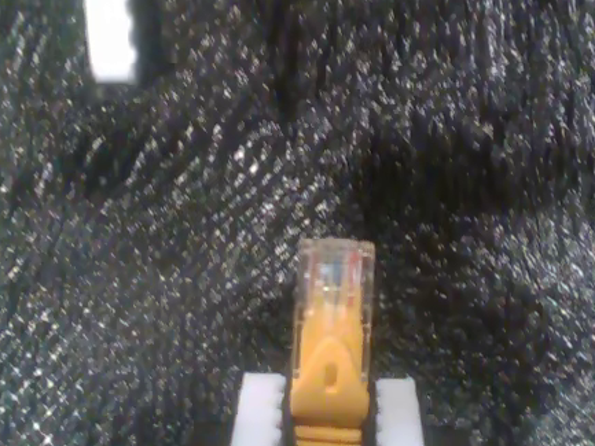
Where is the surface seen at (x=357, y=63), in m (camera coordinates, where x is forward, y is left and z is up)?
(0.404, -0.029, 0.077)

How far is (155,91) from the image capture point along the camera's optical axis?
42.0cm

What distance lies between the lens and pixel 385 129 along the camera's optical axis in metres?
0.399

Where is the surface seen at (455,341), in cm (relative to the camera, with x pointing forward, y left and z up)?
(38.4, -7.3, -5.5)

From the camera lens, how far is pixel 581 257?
0.378 m

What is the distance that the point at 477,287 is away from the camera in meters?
0.385

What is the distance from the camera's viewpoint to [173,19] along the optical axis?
422 mm

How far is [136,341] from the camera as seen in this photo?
1.350 ft

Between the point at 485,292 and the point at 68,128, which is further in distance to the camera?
the point at 68,128

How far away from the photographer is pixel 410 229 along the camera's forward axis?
393 mm

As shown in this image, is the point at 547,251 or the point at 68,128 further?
the point at 68,128

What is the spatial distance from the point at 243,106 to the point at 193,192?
0.161ft

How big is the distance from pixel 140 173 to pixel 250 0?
0.101 metres

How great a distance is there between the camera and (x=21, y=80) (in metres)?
0.435

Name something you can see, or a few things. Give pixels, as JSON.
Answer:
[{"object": "clear plug", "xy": [335, 286]}]

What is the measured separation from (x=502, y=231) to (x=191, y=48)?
0.578 ft

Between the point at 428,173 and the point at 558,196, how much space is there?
0.061 metres
